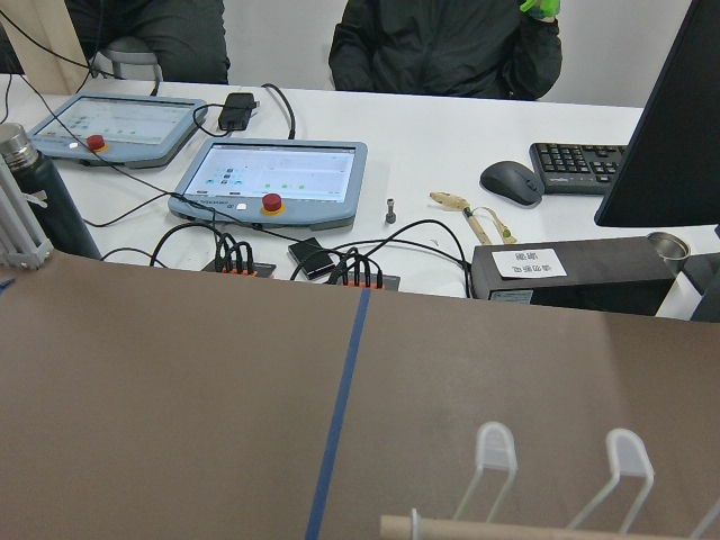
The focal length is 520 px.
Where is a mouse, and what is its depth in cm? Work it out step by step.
Location: (509, 179)
Opposite edges: (486, 169), (543, 193)
Apparent size = √((543 − 486)² + (193 − 169)²) = 62 px
Real size ≈ 9.9 cm
Distance = focal length × real size / apparent size = 520 × 9.9 / 62 = 83.0 cm
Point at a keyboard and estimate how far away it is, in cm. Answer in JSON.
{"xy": [581, 169], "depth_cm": 87.7}
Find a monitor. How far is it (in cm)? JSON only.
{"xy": [666, 186], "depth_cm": 54.6}
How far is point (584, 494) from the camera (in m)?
0.403
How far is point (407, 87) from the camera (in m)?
1.321
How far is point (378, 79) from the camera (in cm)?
136.3
